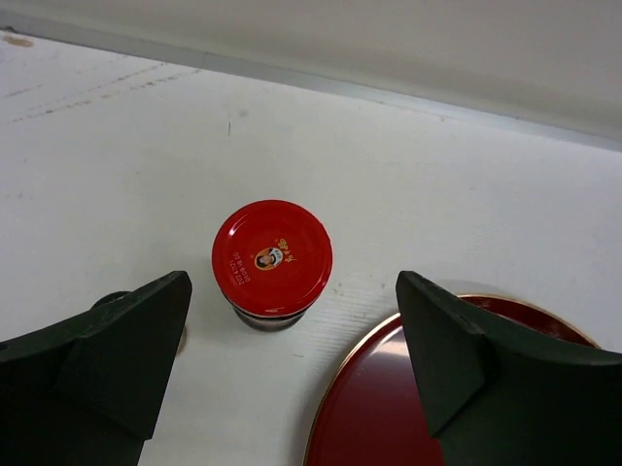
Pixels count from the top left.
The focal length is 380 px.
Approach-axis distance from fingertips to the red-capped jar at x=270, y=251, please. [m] about 0.043 m
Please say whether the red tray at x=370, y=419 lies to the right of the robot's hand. yes
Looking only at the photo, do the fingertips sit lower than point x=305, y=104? yes
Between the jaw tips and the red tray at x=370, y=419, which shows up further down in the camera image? the red tray at x=370, y=419
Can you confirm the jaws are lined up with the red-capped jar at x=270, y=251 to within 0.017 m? no
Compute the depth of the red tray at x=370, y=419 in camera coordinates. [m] about 0.306 m
